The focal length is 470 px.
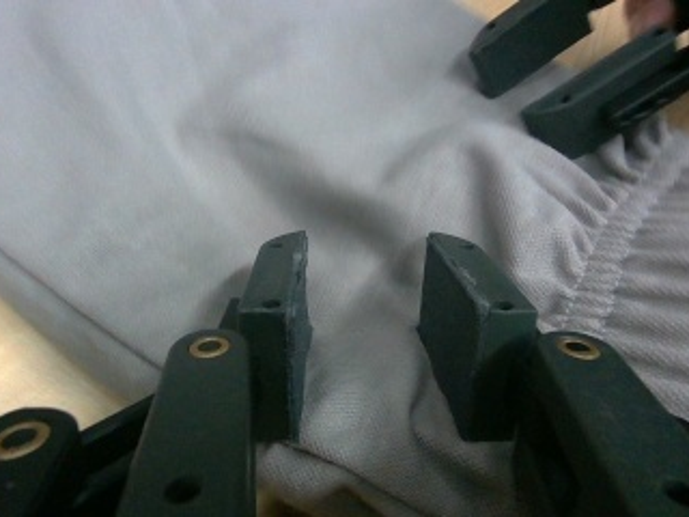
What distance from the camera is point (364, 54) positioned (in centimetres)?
18.8

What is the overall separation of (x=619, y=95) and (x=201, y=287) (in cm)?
12.4

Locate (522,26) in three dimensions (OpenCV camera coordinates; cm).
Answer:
(6.0, -7.9, 16.1)

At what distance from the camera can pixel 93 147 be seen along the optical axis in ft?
0.437

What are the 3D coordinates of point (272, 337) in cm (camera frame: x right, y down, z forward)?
(-1.2, 1.3, 7.5)

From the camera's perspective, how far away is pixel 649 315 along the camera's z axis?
0.111 meters

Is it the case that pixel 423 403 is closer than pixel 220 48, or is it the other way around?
pixel 423 403

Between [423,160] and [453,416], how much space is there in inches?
3.38

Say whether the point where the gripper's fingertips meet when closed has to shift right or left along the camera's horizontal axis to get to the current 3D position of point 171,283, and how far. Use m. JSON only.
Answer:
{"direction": "left", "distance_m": 0.045}

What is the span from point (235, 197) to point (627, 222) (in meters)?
0.114

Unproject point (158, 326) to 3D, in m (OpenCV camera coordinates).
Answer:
(-0.040, 0.015, 0.099)

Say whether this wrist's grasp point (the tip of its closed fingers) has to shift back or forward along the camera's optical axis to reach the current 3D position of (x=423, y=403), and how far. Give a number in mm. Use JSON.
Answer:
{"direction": "back", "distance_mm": 19}

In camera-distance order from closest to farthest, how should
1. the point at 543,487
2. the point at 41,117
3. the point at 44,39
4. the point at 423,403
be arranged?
the point at 543,487
the point at 423,403
the point at 41,117
the point at 44,39

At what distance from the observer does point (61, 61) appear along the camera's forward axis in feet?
0.500

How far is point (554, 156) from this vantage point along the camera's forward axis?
13.7 cm

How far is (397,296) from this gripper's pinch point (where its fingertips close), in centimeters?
1.0

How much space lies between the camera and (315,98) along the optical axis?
168 mm

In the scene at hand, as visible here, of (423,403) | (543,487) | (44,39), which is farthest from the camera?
(44,39)

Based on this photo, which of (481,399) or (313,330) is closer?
(481,399)

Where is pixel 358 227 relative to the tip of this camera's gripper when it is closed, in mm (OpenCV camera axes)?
(0, -16, 20)

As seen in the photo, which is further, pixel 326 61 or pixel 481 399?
pixel 326 61

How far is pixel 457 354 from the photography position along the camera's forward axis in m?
0.085

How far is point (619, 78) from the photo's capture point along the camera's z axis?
0.436ft

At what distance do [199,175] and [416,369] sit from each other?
0.282ft

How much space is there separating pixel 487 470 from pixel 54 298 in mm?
93

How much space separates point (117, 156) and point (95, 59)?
0.050 metres

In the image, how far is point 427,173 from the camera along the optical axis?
0.143 meters
